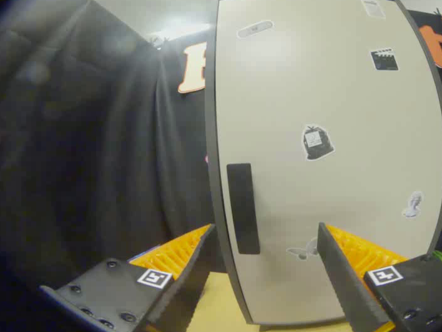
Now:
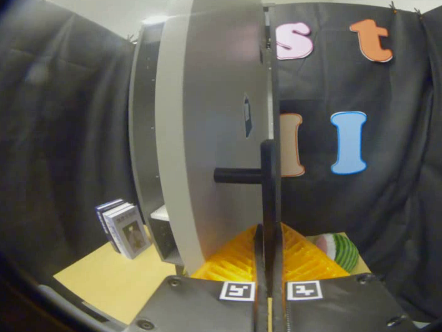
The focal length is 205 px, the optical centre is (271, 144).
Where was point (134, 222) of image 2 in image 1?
hidden
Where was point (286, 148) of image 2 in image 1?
hidden
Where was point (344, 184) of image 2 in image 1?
hidden
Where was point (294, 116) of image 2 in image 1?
hidden
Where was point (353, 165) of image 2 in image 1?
hidden
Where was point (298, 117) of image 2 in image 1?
hidden
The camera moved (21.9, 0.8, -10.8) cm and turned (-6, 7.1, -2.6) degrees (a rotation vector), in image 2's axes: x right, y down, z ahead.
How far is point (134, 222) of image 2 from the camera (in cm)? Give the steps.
Same point in image 1: hidden, so can't triangulate
Depth by eye: about 63.0 cm
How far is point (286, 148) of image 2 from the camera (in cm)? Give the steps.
Same point in image 1: hidden, so can't triangulate
Depth by eye: about 84.4 cm
